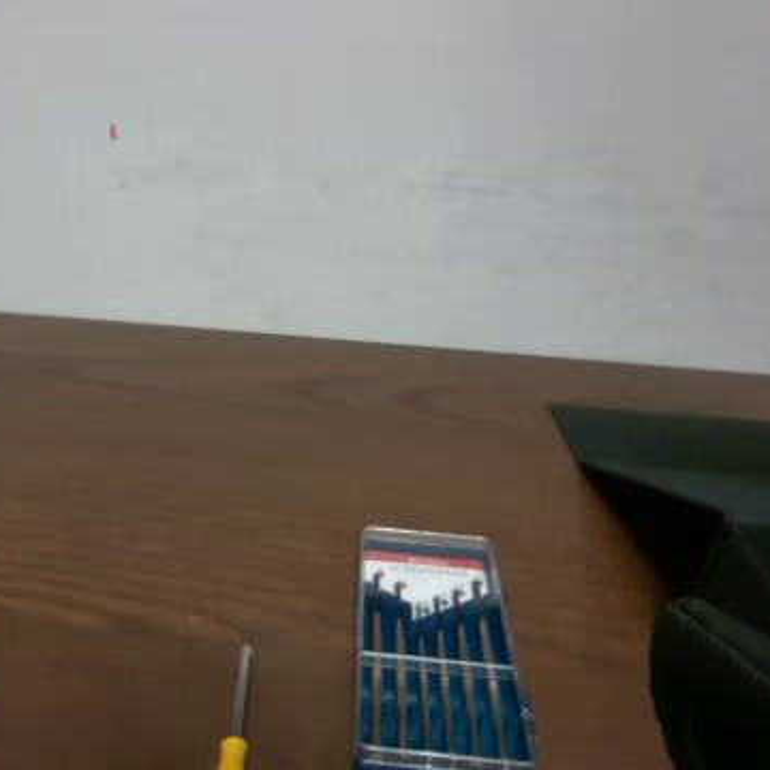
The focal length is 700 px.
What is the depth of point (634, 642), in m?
0.333
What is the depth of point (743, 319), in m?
0.589
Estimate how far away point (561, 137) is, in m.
0.537
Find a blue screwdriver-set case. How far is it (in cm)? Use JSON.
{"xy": [443, 706], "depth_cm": 28.0}
